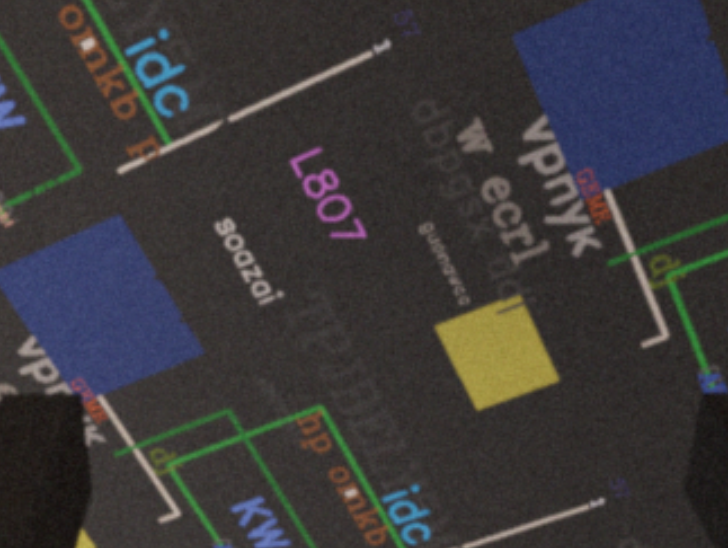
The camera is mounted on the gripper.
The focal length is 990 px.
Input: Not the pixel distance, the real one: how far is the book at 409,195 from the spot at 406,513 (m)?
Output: 0.061
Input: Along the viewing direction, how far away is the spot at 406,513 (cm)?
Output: 17.7
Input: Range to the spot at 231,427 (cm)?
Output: 16.9
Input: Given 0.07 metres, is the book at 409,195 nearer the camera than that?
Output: nope
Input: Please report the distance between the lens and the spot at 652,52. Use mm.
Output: 139
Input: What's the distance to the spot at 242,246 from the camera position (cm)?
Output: 15.3
